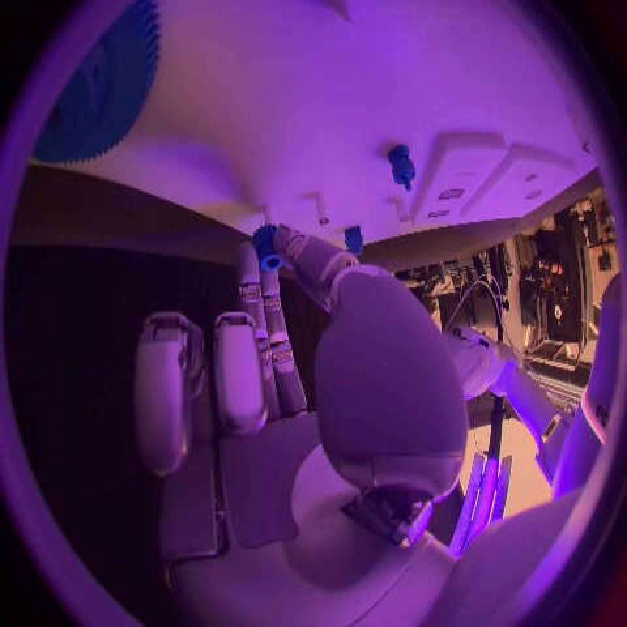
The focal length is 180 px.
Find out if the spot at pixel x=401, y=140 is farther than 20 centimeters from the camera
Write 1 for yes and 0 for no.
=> 0
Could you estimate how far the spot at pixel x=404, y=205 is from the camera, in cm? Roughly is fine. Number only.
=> 13
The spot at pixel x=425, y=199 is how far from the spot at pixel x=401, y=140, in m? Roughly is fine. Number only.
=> 0.07
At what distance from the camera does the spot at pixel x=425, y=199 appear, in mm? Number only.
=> 118
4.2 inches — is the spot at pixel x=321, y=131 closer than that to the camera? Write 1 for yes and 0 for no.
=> 1
